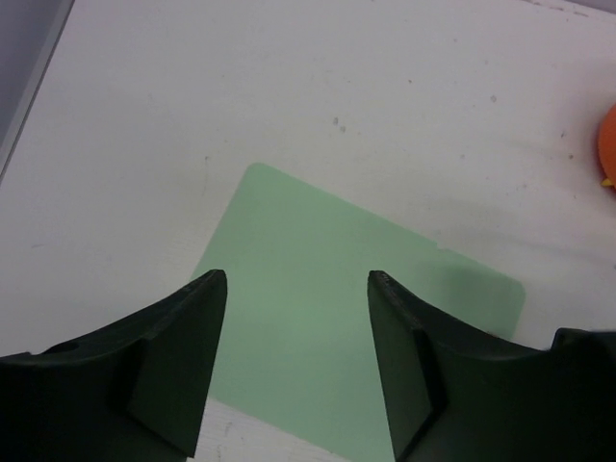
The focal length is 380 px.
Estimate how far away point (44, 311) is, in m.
0.33
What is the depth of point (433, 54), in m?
0.43
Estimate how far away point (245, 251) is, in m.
0.36
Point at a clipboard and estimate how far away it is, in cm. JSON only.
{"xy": [356, 318], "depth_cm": 35.9}
